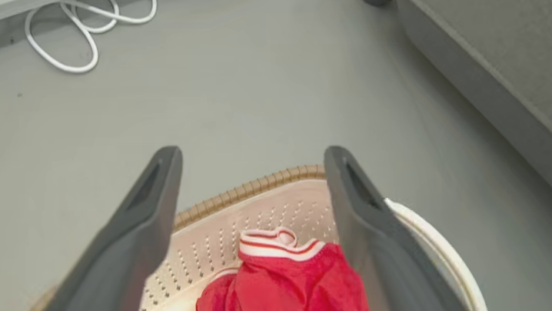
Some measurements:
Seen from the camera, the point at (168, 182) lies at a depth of 93 mm.
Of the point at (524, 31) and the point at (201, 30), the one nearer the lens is the point at (524, 31).
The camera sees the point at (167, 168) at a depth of 96 mm.
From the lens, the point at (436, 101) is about 554 mm away.
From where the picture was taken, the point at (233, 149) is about 481 mm away.
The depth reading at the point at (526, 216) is 481 mm.
